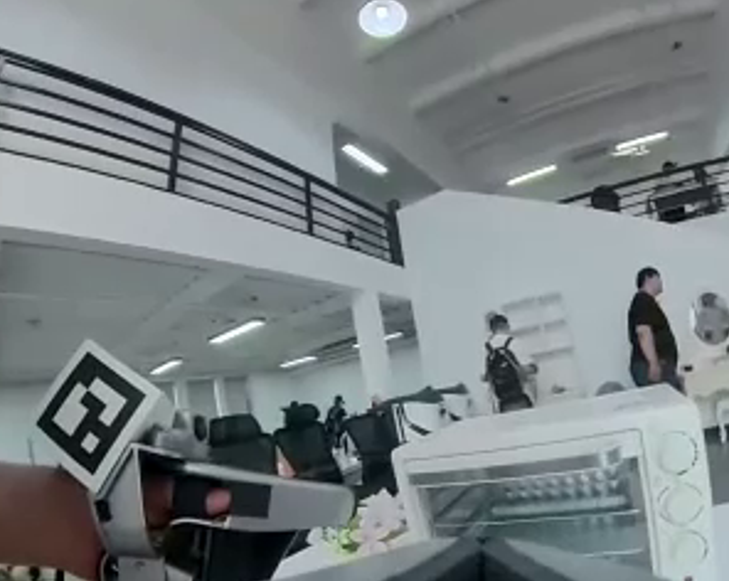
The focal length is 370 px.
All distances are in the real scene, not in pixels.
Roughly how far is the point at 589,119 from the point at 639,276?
17.162ft

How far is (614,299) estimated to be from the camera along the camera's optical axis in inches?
131.95

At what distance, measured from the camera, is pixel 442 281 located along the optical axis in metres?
4.72

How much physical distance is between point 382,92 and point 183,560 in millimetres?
7082

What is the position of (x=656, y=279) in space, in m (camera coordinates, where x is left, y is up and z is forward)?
(-2.861, 0.228, 2.997)

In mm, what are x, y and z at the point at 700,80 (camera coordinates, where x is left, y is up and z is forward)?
(-5892, 4460, 4936)

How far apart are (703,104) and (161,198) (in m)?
9.27

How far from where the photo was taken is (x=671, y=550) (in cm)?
25.7

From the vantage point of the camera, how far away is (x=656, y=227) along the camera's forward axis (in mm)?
3244

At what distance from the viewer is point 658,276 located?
9.809ft

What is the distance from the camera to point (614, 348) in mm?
3252

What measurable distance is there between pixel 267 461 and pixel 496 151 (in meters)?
7.83

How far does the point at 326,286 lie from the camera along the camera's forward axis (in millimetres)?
4035

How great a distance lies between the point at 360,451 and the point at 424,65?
603.2cm

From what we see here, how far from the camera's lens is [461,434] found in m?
0.51

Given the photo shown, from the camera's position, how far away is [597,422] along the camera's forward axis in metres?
0.35

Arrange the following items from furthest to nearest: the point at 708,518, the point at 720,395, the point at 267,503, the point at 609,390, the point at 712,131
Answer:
the point at 712,131
the point at 609,390
the point at 720,395
the point at 708,518
the point at 267,503

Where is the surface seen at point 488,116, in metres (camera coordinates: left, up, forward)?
(-2.249, 3.496, 6.912)

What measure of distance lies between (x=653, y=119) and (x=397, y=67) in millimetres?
5424

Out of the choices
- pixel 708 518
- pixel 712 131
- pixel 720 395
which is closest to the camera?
pixel 708 518

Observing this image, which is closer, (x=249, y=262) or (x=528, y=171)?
(x=249, y=262)

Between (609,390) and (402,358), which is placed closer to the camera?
(609,390)

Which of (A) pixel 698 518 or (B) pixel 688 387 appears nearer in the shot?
(A) pixel 698 518
